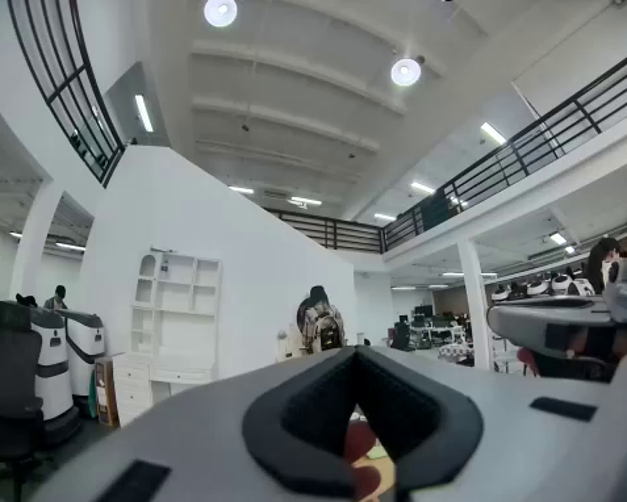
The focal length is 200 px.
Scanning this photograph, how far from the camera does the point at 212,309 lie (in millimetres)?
2269

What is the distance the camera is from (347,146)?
17.530 feet

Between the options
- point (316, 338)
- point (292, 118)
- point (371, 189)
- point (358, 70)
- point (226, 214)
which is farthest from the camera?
point (371, 189)

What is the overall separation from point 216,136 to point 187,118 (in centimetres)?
97.1

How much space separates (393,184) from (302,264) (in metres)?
3.83

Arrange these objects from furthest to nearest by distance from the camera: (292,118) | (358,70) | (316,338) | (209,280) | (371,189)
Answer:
1. (371,189)
2. (292,118)
3. (358,70)
4. (209,280)
5. (316,338)

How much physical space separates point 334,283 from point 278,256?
89.1 cm

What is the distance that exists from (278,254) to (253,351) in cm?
128.4

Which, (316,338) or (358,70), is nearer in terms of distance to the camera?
(316,338)

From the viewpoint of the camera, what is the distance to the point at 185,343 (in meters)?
2.10

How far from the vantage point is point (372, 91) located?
3.75m

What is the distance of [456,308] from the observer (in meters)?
6.21

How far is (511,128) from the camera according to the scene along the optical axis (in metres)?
2.98

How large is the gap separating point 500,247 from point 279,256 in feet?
16.64

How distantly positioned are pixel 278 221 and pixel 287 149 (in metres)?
3.77

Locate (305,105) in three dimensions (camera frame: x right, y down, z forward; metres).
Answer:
(-0.322, -3.661, 4.367)

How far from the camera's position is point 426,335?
630.0cm

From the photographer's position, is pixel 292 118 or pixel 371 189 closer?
pixel 292 118

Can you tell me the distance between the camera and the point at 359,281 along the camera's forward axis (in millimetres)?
5822

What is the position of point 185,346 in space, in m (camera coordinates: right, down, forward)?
(-1.521, 1.105, 2.091)

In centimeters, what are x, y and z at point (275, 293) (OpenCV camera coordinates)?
(-50.1, 55.5, 258.9)

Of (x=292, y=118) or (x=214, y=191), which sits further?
(x=292, y=118)

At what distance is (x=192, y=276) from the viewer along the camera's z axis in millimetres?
2215
